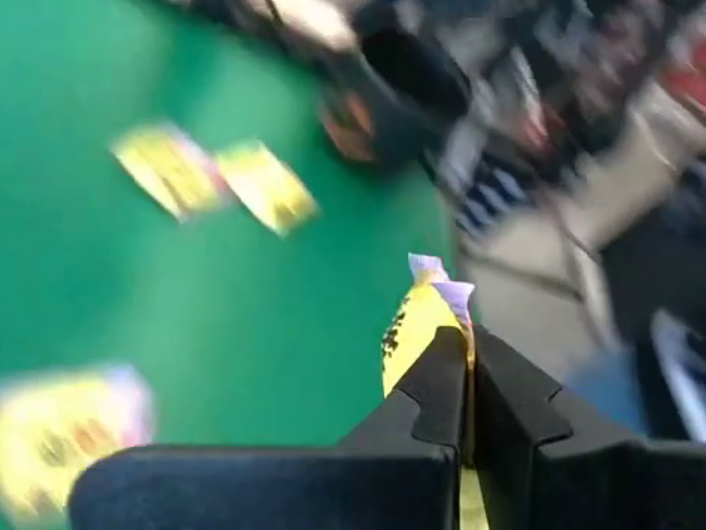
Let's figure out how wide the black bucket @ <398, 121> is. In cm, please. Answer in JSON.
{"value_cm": 12.0}
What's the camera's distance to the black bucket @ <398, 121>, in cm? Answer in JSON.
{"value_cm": 50.4}
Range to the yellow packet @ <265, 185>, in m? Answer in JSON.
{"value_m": 0.511}
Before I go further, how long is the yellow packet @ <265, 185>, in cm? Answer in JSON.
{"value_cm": 10.6}
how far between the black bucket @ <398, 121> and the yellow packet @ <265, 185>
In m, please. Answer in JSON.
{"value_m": 0.156}
